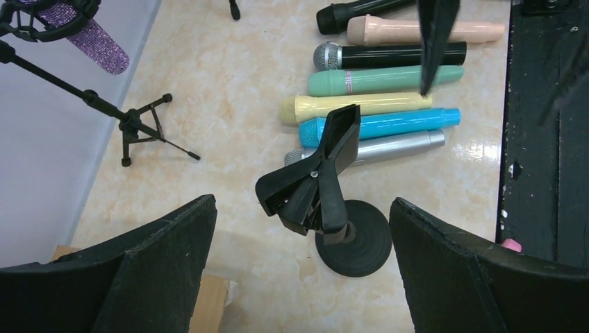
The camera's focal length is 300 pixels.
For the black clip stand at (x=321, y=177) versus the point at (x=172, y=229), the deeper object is the black clip stand at (x=321, y=177).
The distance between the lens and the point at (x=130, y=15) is 26.1 inches.
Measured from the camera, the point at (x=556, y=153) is 15.7 inches away.
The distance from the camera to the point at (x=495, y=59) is 18.0 inches.
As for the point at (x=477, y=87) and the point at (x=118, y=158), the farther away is the point at (x=118, y=158).
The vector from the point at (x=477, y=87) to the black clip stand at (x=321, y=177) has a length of 16.4 inches.
